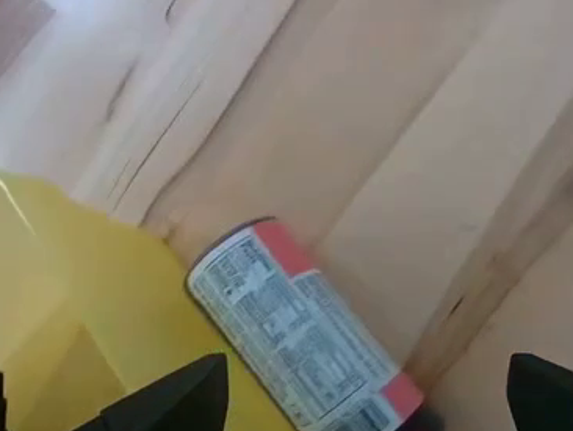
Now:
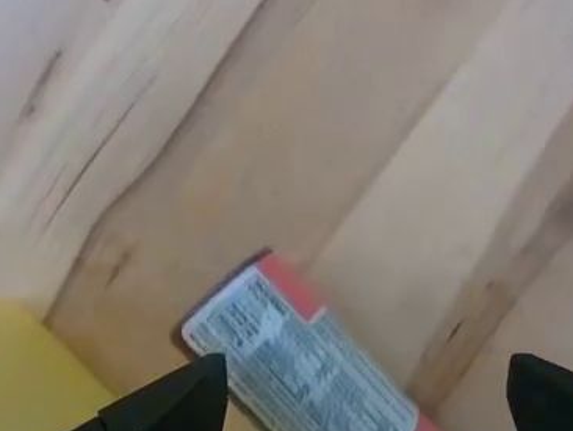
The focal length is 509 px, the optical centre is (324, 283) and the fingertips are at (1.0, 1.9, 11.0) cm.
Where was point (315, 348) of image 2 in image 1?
[294, 302]
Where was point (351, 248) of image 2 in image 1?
[359, 225]
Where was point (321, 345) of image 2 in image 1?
[301, 300]
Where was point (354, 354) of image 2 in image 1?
[334, 312]
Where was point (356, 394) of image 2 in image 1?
[328, 345]
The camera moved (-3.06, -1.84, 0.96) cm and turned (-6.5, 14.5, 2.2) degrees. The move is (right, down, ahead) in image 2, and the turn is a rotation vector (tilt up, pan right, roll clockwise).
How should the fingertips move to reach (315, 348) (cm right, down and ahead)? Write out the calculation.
Match in image 1: (294, 302)
Lens distortion: small
Without the rotation = (294, 302) rotated by (6.5, -14.5, -2.2) degrees = (159, 247)
Disparity in x = 159 - 315 = -156 px
Pixels from centre = 159 - 324 = -165 px
Depth = (focal length * move right - pixels from centre * move ahead) / disparity = (509 * (-3.06) - (-165) * 0.96) / (-156) = (-1557.54 - (-158.4)) / (-156) = -1399.14 / (-156) = 9.0 cm
Right of the camera = (x - centre x) * depth / focal length = (315 - 324) * 9.0 / 509 = -0.2 cm
Down from the camera = (y - centre y) * depth / focal length = (348 - 283) * 9.0 / 509 = 1.1 cm
From the fingertips = (right, down, depth) - fingertips = (-0.2, 1.1, 9.0) - (1.0, 1.9, 11.0) = (-1.2, -0.8, -2.0) cm
If I closed now, would that point be between the fingertips? maybe
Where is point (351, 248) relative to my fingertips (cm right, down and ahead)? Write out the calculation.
Match in image 1: (359, 225)
Lens distortion: small
Without the rotation = (359, 225) rotated by (6.5, -14.5, -2.2) degrees = (225, 165)
Disparity in x = 225 - 351 = -126 px
Pixels from centre = 225 - 324 = -99 px
Depth = (focal length * move right - pixels from centre * move ahead) / disparity = (509 * (-3.06) - (-99) * 0.96) / (-126) = (-1557.54 - (-95.04)) / (-126) = -1462.5 / (-126) = 11.6 cm
Right of the camera = (x - centre x) * depth / focal length = (351 - 324) * 11.6 / 509 = 0.6 cm
Down from the camera = (y - centre y) * depth / focal length = (248 - 283) * 11.6 / 509 = -0.8 cm
From the fingertips = (right, down, depth) - fingertips = (0.6, -0.8, 11.6) - (1.0, 1.9, 11.0) = (-0.4, -2.7, 0.6) cm
If I closed now, would that point be between the fingertips? no
